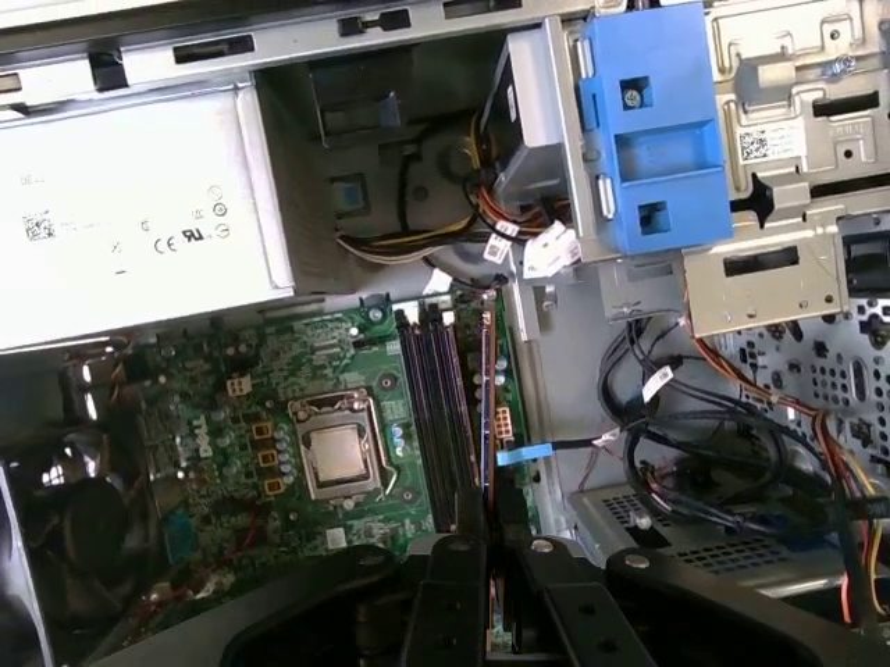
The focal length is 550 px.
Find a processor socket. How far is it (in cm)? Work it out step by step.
Pixel: (338, 424)
Opposite edges: (329, 394), (352, 495)
Size in pixels = sqrt((352 - 329)^2 + (495 - 394)^2) = 104 px
True size ≈ 6.7 cm
Depth = focal length * true size / size in pixels = 550 * 6.7 / 104 = 35.4 cm
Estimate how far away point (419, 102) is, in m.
0.298
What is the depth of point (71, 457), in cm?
24.5
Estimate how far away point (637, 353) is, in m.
0.372
